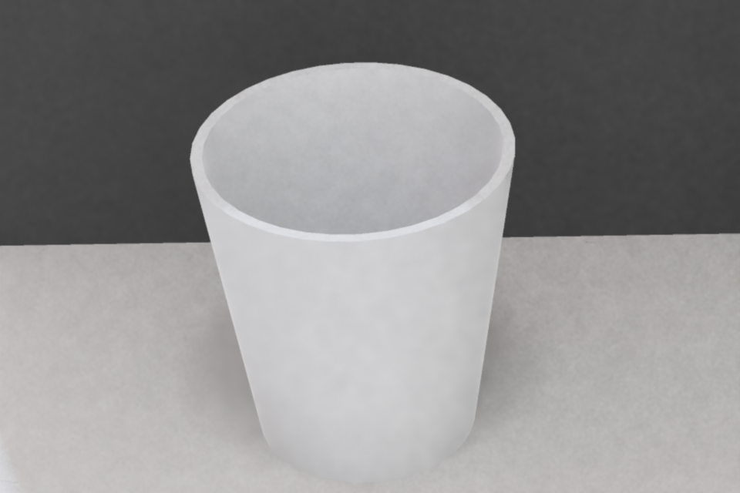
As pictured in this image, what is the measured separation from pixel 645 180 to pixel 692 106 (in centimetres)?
2.8

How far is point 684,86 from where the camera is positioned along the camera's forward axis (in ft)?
2.890

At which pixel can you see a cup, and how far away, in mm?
[365,306], 778 mm

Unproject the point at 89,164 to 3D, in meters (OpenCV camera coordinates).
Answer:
(-0.082, -0.024, 0.903)

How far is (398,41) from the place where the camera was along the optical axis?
87.6 cm

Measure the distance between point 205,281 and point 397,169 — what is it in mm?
88

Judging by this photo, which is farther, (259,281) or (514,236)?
(514,236)

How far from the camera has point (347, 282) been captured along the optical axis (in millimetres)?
773

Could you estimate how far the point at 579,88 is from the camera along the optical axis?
88.2cm

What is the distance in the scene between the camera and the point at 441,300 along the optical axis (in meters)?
0.786

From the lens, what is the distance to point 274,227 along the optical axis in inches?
30.28

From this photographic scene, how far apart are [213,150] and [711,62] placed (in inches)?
6.10

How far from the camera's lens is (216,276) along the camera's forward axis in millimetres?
903

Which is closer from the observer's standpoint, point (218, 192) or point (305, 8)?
point (218, 192)

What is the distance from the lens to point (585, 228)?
910 millimetres

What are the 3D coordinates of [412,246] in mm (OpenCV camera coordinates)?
(11, 0, 768)

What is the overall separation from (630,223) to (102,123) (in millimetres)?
157

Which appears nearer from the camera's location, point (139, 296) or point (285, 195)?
point (285, 195)
